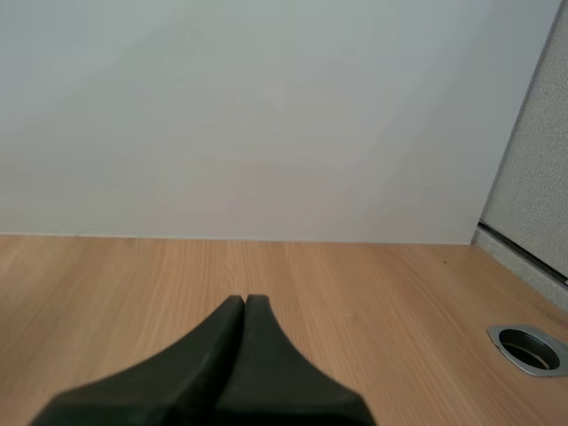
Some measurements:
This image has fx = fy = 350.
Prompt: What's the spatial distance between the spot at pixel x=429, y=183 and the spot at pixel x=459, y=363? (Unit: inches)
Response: The 3D distance between the spot at pixel x=429, y=183 and the spot at pixel x=459, y=363 comes to 10.5 in.

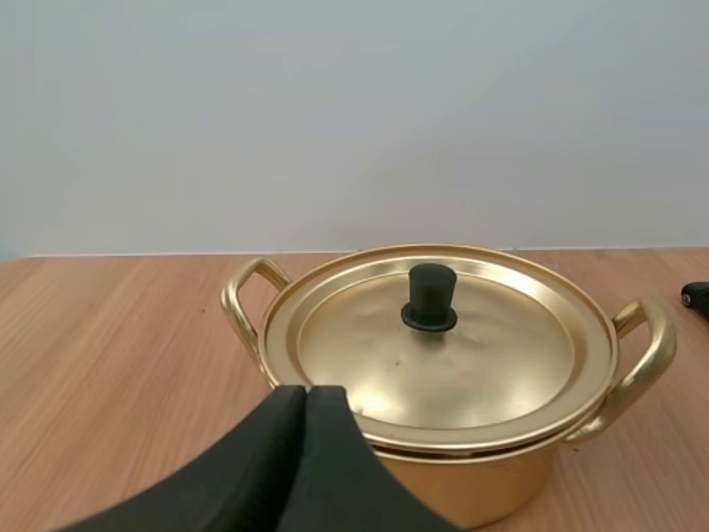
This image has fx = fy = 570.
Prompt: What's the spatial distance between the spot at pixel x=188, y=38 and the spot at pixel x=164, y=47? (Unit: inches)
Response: The 3D distance between the spot at pixel x=188, y=38 and the spot at pixel x=164, y=47 comes to 0.8 in.

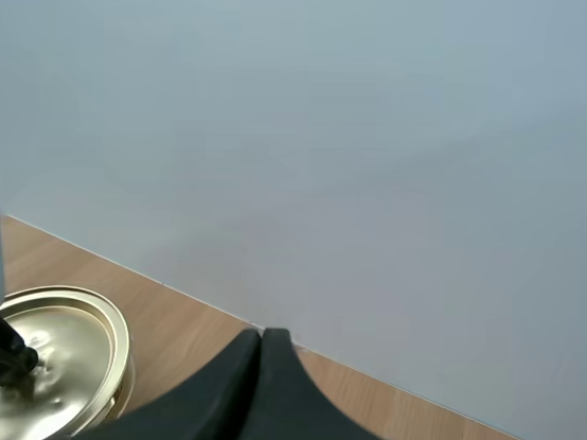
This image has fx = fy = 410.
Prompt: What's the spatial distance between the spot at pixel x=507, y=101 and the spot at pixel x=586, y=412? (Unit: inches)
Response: The 3D distance between the spot at pixel x=507, y=101 and the spot at pixel x=586, y=412 comes to 12.7 in.

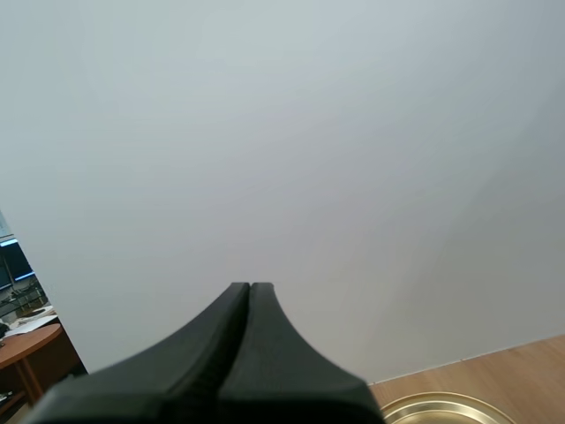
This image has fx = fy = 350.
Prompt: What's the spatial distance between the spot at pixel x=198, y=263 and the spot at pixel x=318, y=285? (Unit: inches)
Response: The 3D distance between the spot at pixel x=198, y=263 and the spot at pixel x=318, y=285 comes to 7.3 in.

